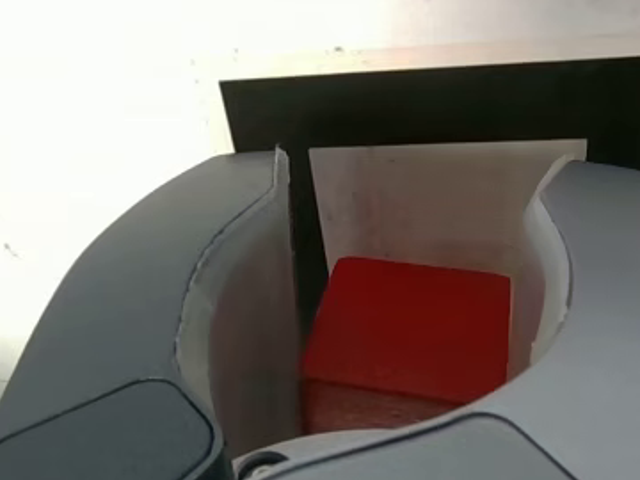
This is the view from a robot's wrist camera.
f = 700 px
Looking at this photo, what's the depth of point column 386, row 118? In this image, the depth of point column 386, row 118 is roughly 15 cm.
Which one is more distant from the lens: point column 89, row 75 or point column 64, row 233? Of the pair point column 89, row 75 and point column 64, row 233, the one farther out is point column 64, row 233.
please estimate depth for point column 56, row 208 Measured from the camera, point column 56, row 208 is 19 cm away.
What distance separates point column 386, row 233 from the camera? The camera depth at point column 386, row 233 is 17 cm.
I want to know how far point column 32, row 150 is from the camera. The camera depth at point column 32, row 150 is 18 cm.
From this vantage point, how far off is point column 402, row 75? In this image, the depth of point column 402, row 75 is roughly 15 cm.
Length of the straight line joining point column 89, row 75 and point column 402, row 75? The real-world distance between point column 89, row 75 and point column 402, row 75 is approximately 7 cm.
